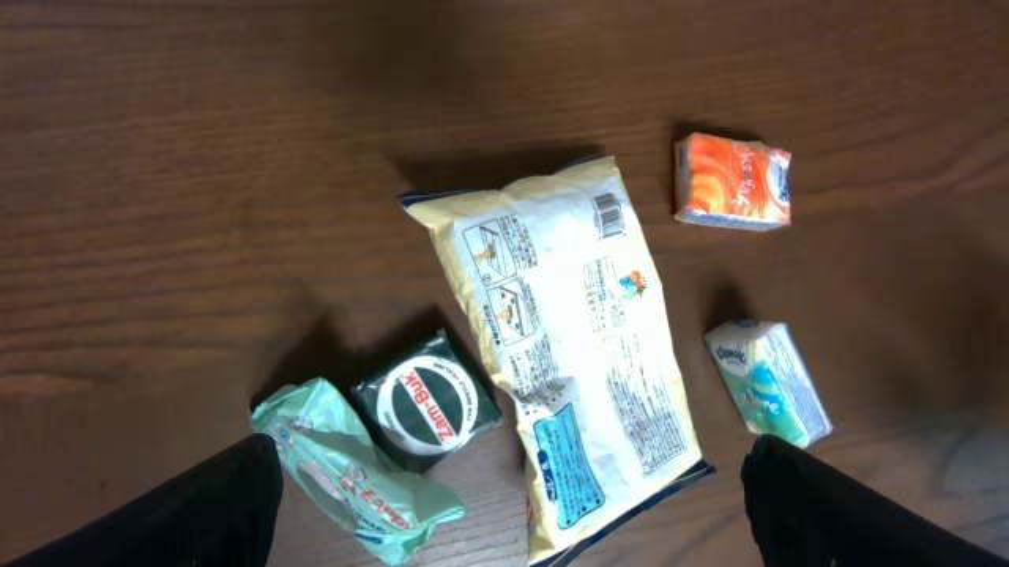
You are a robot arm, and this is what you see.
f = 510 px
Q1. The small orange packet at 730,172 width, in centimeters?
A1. ~6.9 cm

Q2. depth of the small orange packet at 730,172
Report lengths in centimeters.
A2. ~31.2 cm

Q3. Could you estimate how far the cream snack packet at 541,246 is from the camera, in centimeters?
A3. ~26.5 cm

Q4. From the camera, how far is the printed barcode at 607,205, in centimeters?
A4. ~28.3 cm

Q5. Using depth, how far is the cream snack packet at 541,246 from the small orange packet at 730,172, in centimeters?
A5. ~13.7 cm

